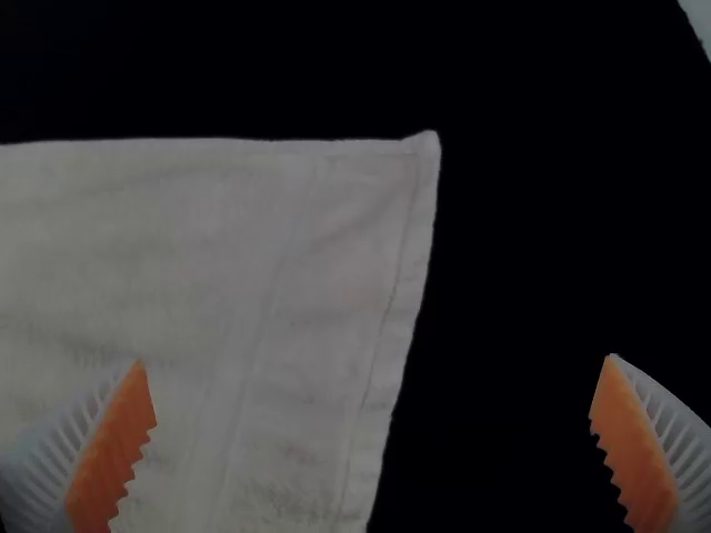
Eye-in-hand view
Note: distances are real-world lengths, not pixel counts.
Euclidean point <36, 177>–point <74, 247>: 7.9 cm.
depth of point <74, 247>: 32.3 cm.
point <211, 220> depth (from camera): 31.8 cm.
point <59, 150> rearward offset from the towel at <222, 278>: 6.1 cm.
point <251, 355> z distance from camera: 28.3 cm.
